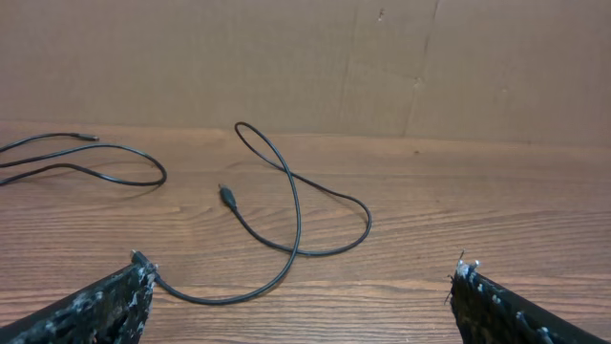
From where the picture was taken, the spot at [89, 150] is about 49.0 centimetres away.
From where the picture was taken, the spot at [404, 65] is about 58.5 centimetres away.
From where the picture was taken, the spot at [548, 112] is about 66.7 centimetres away.
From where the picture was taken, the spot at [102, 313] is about 7.3 centimetres away.
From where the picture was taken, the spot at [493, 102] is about 64.3 centimetres away.
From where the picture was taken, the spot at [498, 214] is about 43.7 centimetres away.
